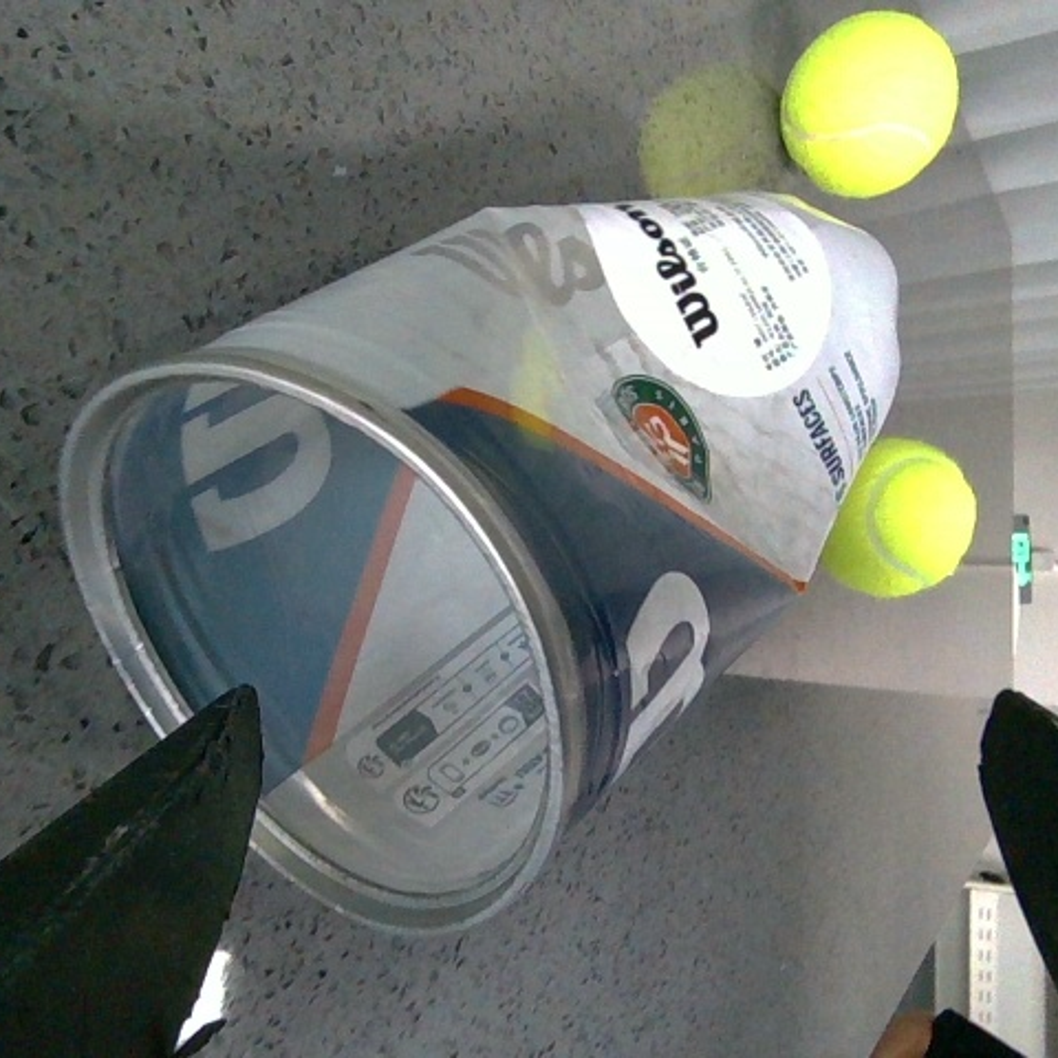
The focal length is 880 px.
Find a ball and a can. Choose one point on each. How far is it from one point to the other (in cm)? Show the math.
Ball: at (873, 87), depth ≈ 32.7 cm
Can: at (492, 494), depth ≈ 10.1 cm
Offset in the image plane ≈ 21.1 cm
Depth offset = 32.7 − 10.1 = 22.6 cm
Total distance = √(offset in the image plane² + depth offset²) = √(21.1² + 22.6²) = 30.9 cm
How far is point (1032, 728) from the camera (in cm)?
9.2
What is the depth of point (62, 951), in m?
0.065
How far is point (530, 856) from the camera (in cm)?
11.2
